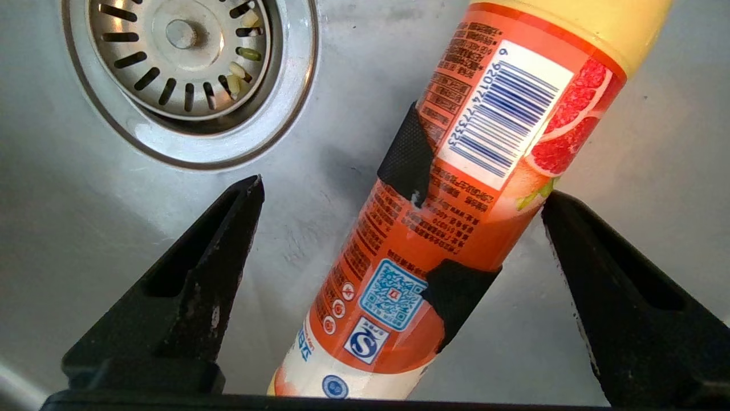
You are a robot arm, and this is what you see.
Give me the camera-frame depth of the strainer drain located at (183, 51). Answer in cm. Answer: 16.8 cm or so.
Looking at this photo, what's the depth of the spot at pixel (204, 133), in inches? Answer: Approximately 6.8 in.
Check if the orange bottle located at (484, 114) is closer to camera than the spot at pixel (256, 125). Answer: yes
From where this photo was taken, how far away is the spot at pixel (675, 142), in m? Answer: Depth: 0.142 m.
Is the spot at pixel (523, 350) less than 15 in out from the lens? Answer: yes
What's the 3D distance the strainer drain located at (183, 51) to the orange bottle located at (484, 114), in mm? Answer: Looks like 142 mm.
